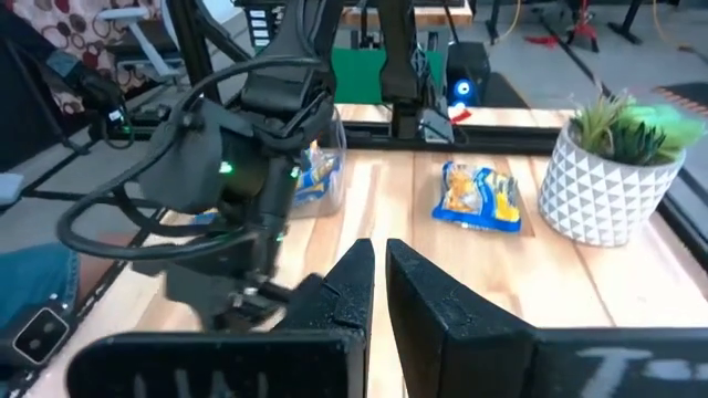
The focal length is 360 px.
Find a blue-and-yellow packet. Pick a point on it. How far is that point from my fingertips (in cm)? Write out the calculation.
Where the fingertips would meet: pixel (386, 259), depth ≈ 10.9 cm
Blue-and-yellow packet: pixel (480, 192), depth ≈ 49.8 cm
Forward = object depth - fingertip depth = 49.8 - 10.9 = 38.9 cm
Right of the fingertips ≈ 16.8 cm
Down from the fingertips ≈ -2.5 cm
Distance = sqrt(forward^2 + right^2 + down^2) = sqrt(38.9^2 + 16.8^2 + (-2.5)^2) = 42.4 cm
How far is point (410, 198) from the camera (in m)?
0.555
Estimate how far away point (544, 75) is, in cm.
309.6
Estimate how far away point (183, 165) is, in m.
0.235
